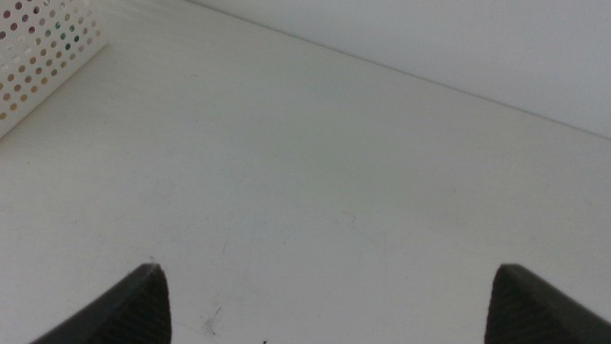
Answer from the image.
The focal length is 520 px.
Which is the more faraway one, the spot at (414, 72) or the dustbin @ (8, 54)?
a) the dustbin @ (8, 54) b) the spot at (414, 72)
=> b
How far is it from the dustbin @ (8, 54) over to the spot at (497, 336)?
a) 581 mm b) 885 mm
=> a
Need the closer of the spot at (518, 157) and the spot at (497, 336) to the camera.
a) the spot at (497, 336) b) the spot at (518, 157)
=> a
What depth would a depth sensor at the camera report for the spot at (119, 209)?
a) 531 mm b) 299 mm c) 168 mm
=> a
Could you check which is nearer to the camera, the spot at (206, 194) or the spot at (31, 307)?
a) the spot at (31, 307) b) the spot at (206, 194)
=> a
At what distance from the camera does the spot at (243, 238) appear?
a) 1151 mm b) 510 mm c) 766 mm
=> b
